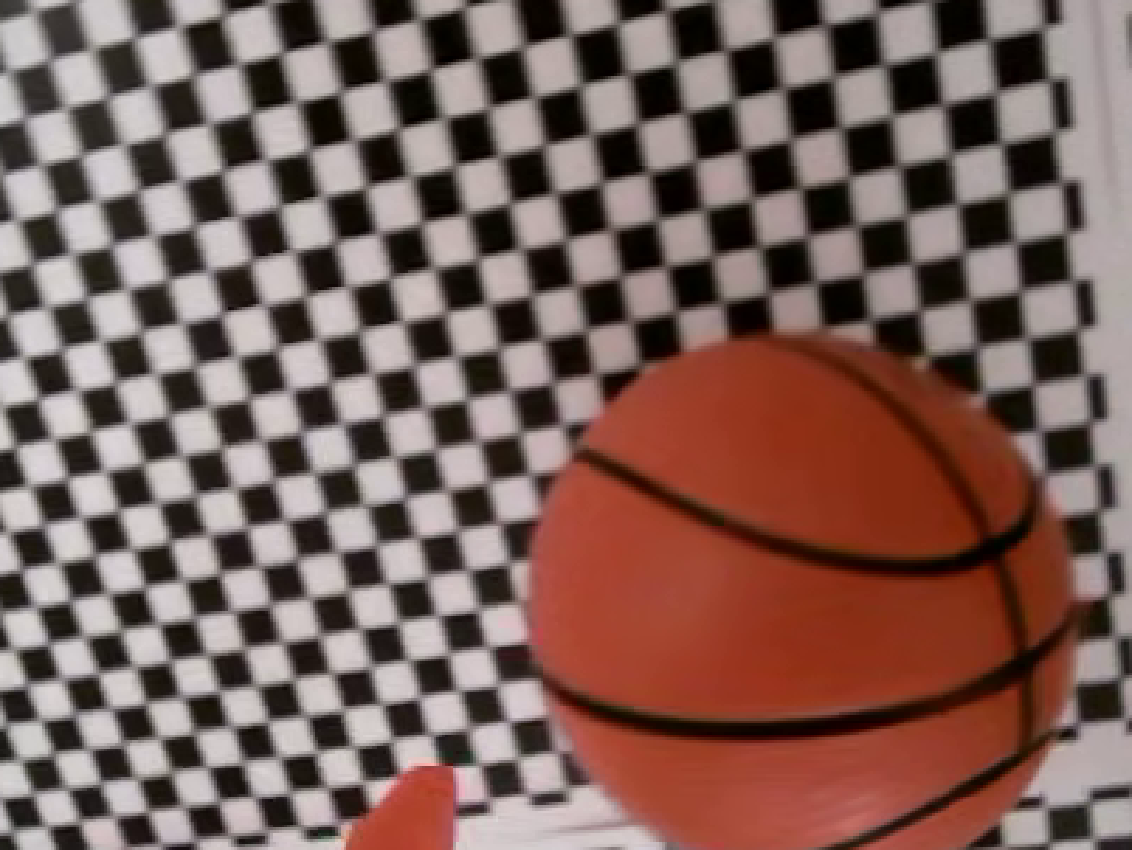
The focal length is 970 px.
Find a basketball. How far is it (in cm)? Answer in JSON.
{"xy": [803, 595], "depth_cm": 9.3}
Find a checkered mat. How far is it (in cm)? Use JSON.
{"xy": [108, 189], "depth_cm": 15.1}
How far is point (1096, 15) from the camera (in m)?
0.13
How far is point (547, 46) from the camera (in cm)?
14.0
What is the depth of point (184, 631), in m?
0.17
